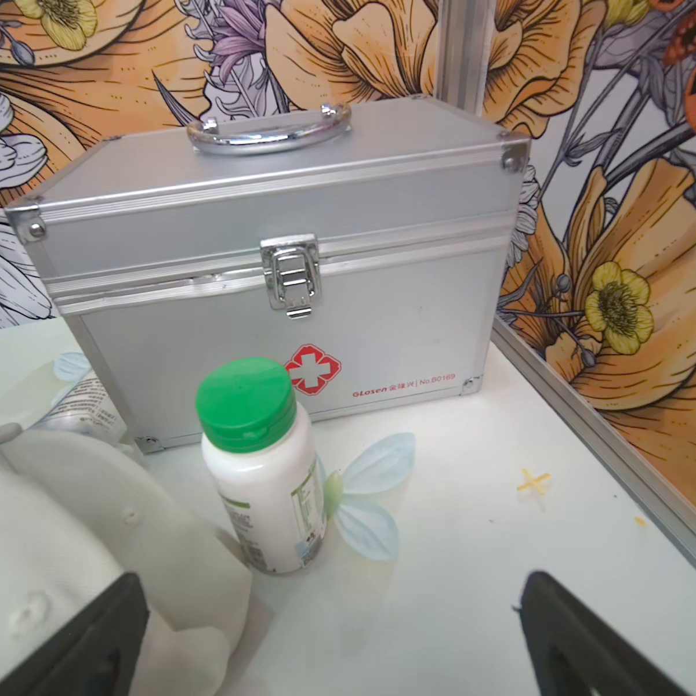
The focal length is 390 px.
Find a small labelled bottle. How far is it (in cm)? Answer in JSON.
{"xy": [259, 450], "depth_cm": 16.0}
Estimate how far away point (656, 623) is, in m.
0.182
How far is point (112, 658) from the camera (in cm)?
8.0
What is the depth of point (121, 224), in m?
0.189
